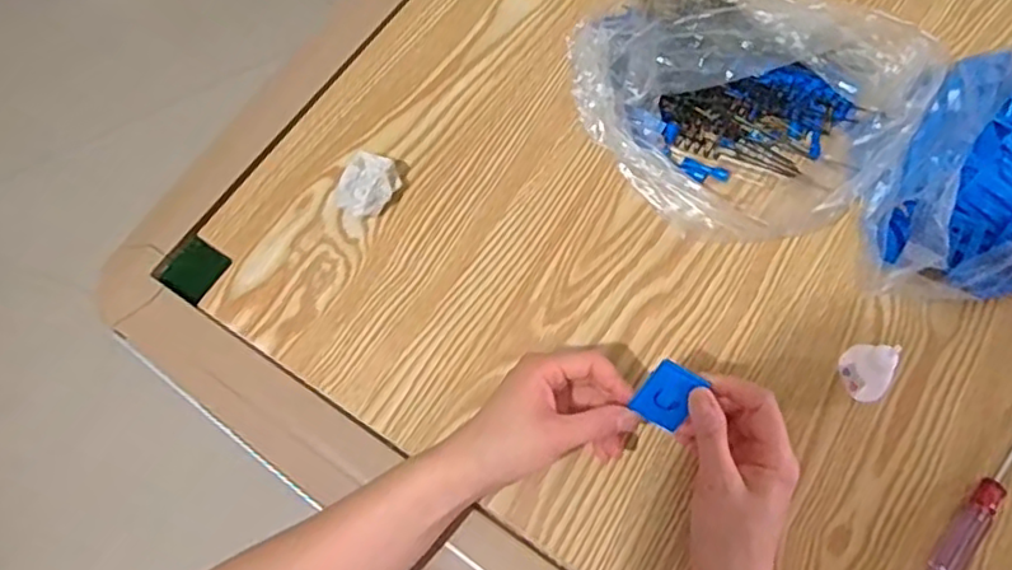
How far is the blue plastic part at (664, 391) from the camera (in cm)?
45.3
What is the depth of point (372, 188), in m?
0.559
